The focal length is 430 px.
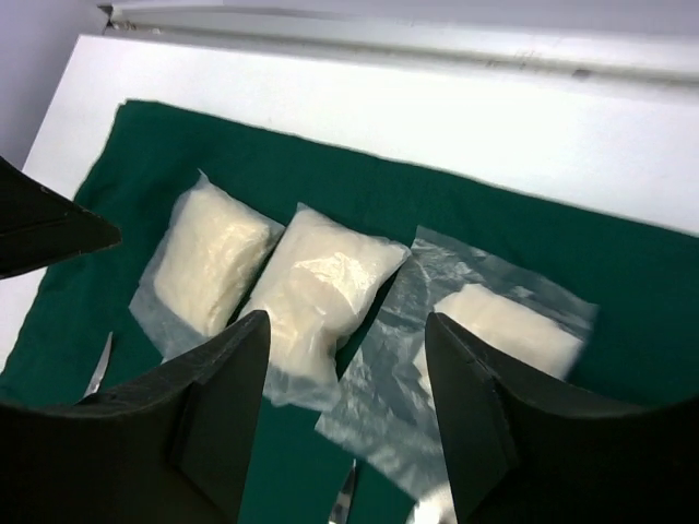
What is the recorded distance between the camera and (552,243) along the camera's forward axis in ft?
0.748

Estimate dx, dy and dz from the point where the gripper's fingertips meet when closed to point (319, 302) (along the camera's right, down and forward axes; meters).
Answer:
(-0.013, 0.005, 0.090)

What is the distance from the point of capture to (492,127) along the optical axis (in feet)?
0.844

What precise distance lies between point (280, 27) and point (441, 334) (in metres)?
0.330

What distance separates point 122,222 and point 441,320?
330 mm

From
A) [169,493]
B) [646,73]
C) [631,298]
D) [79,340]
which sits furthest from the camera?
[79,340]

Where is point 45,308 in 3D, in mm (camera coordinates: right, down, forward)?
(-275, 44, 387)

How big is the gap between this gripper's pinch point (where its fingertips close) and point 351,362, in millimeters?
105

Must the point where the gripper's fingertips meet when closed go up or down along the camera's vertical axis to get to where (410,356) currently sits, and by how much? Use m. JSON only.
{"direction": "down", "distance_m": 0.034}

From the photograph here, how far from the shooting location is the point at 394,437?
0.230 metres

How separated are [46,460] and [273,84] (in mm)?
333

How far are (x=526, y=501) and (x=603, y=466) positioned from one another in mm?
22

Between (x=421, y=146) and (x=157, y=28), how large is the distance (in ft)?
1.148

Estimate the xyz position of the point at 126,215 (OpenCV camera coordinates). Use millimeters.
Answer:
(-191, -39, 368)

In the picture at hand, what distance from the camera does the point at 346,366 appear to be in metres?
0.250

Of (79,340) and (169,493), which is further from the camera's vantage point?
(79,340)

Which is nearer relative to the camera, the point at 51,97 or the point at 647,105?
the point at 647,105

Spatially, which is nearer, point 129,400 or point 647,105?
point 129,400

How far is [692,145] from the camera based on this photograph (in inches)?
8.35

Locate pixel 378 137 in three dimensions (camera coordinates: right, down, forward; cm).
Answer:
(2.1, -8.3, 28.8)

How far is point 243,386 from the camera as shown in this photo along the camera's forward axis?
118mm

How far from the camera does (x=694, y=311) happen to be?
0.645ft

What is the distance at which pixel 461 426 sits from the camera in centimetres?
10.0

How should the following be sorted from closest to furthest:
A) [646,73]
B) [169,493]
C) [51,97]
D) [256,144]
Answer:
[169,493] < [646,73] < [256,144] < [51,97]

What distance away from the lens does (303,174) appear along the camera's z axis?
30.4 cm

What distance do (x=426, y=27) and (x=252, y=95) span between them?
14.3cm

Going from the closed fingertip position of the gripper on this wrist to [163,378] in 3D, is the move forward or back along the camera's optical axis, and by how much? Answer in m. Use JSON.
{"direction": "back", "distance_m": 0.062}
